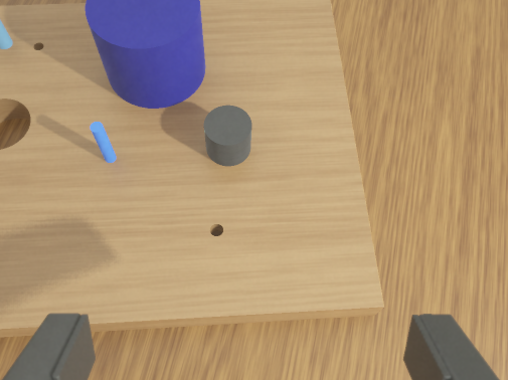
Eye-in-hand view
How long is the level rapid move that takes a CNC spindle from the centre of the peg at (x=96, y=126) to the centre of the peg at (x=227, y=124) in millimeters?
50
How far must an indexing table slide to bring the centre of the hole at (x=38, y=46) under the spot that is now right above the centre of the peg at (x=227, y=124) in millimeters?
105
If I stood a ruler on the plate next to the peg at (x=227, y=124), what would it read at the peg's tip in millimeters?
16
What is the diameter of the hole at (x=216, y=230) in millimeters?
5
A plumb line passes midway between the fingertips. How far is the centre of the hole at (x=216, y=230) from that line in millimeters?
57
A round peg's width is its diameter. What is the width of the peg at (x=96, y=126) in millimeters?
5
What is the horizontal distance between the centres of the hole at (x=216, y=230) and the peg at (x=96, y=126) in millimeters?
56
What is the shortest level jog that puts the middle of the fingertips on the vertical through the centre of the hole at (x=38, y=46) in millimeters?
178
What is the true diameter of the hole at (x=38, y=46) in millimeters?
5
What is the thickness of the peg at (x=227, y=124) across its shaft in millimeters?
19
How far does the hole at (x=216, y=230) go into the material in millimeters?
7
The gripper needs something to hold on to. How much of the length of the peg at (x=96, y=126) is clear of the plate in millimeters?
22
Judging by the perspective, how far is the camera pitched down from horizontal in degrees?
62
